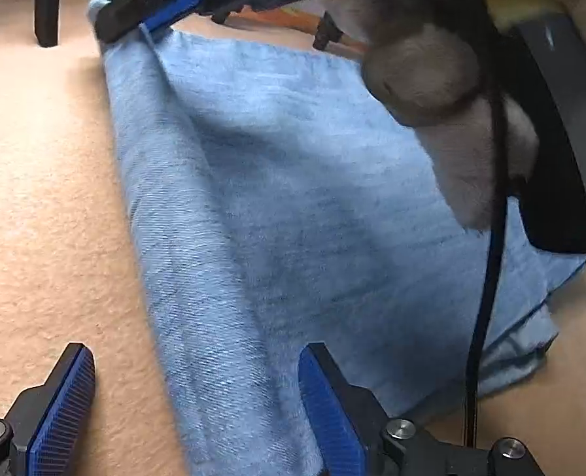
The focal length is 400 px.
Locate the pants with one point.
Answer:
(271, 218)

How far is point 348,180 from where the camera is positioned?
256mm

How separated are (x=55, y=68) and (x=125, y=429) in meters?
0.218

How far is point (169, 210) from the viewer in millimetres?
141

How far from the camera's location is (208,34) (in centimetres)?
32.6

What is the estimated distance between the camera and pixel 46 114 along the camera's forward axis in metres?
0.180

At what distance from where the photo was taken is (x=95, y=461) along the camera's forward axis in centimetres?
10.2

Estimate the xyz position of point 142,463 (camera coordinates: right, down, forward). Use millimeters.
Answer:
(-45, 75, 110)

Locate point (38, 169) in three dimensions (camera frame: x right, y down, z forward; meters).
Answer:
(-0.117, -0.034, 0.158)

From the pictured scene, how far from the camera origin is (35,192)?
5.91 inches

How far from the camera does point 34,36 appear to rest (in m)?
0.218

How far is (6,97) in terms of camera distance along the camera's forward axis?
0.566 feet
